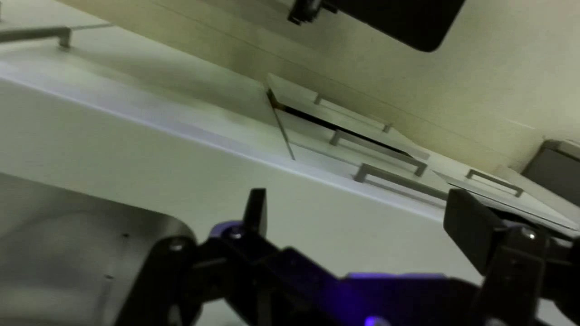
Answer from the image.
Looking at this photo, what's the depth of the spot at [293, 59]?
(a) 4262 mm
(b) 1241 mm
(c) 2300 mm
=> b
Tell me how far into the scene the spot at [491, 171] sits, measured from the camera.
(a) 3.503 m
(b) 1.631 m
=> b
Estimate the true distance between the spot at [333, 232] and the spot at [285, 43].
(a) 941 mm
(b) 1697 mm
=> a
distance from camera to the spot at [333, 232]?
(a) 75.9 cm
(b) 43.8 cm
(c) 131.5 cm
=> b
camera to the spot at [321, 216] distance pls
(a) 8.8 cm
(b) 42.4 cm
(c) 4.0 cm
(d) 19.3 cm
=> b
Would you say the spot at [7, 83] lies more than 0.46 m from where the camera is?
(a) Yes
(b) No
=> b
